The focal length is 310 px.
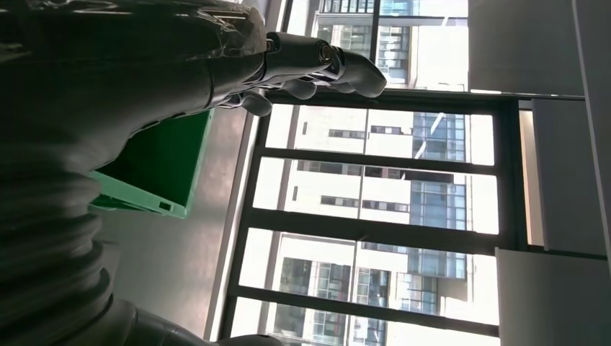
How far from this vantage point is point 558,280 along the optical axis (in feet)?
5.403

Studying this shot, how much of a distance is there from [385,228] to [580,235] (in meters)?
1.043

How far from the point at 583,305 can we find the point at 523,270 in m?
0.289

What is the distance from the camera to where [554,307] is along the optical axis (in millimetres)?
1616

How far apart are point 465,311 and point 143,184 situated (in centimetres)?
206.1

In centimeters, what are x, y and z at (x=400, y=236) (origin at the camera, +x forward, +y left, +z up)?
(204.3, -62.5, -43.1)

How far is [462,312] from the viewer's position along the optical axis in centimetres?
186.2

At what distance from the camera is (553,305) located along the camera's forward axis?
1620 millimetres

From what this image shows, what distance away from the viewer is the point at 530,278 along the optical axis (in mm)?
1687

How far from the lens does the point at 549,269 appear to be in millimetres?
1675

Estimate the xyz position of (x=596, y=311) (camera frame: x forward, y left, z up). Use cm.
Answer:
(156.8, -147.5, -71.0)

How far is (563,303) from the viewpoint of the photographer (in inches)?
63.49

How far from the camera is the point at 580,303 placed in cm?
159.4

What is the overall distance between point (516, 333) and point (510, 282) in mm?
253

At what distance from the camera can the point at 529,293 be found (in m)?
1.667

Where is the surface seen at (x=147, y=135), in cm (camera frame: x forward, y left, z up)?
(38.6, 19.9, 4.5)
